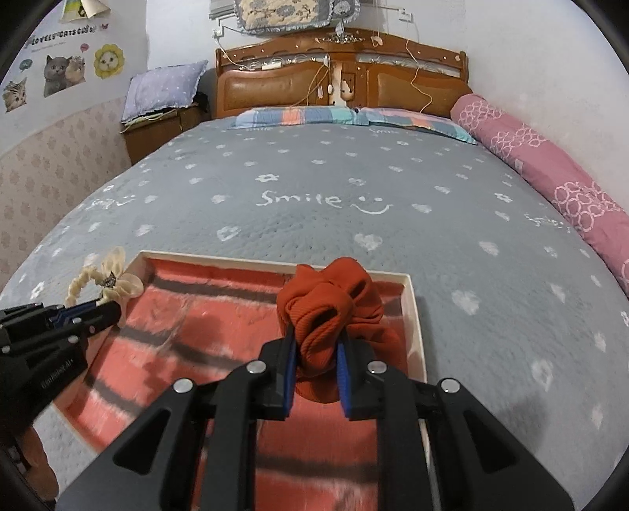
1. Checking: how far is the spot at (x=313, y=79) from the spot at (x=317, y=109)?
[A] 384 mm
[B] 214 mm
A
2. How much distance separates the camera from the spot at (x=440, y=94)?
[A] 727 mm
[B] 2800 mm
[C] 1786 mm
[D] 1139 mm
D
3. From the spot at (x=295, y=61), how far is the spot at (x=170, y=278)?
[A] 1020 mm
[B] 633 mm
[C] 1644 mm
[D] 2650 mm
C
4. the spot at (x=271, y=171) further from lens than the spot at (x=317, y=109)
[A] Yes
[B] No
B
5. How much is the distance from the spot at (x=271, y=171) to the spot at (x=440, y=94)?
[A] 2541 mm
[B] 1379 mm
B
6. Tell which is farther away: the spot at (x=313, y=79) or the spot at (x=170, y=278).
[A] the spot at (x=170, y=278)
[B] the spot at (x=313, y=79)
B
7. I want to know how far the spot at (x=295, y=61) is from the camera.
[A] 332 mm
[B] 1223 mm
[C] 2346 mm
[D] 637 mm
B
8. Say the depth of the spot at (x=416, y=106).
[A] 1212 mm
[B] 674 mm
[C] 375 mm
A
